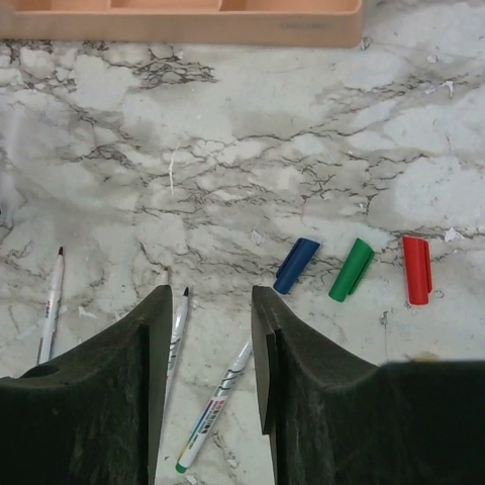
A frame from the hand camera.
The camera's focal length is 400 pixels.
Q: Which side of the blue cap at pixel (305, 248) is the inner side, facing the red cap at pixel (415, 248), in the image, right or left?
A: right
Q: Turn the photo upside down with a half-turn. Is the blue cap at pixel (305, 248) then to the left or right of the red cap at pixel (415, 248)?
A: right
